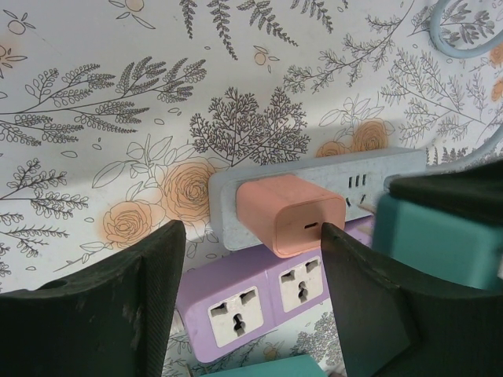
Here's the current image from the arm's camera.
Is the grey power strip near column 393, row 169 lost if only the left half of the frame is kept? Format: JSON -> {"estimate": "yes"}
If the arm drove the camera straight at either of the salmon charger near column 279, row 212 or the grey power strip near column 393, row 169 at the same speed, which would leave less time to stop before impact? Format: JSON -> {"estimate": "the salmon charger"}
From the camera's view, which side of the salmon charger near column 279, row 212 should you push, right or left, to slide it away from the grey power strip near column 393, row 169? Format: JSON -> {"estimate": "right"}
